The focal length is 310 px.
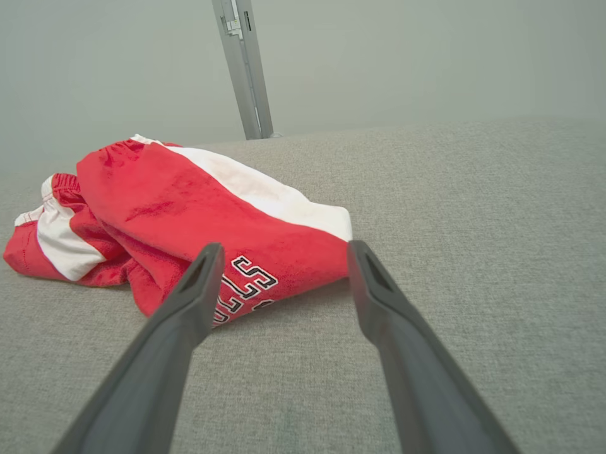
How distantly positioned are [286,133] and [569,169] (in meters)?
0.589

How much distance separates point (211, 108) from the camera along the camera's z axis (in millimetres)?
736

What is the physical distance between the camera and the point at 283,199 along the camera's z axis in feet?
0.733

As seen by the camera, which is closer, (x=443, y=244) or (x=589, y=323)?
(x=589, y=323)

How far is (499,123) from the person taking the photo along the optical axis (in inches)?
15.38

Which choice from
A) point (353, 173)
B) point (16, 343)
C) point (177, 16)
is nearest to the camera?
point (16, 343)

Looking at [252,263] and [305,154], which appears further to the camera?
[305,154]

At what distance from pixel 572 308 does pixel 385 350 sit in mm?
172

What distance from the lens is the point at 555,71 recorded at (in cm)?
65.7

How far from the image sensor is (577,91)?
67.3 cm

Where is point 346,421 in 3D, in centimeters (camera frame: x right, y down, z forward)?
(2.1, 9.5, 15.4)

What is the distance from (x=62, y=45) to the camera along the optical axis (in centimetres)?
65.2

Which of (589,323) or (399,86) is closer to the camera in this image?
(589,323)

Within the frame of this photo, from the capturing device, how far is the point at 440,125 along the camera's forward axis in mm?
404

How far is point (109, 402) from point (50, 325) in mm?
215

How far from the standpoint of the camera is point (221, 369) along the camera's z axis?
6.92 inches

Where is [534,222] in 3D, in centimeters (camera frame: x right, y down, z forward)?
(16.9, -0.4, 24.1)

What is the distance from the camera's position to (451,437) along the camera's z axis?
57mm

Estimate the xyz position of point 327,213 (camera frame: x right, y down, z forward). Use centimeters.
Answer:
(1.6, -0.9, 21.7)

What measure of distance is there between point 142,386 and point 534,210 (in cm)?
28.7

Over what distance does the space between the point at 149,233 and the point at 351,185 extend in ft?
0.605

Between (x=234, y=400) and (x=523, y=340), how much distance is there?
0.516ft

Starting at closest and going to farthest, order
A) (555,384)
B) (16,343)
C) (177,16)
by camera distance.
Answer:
1. (555,384)
2. (16,343)
3. (177,16)
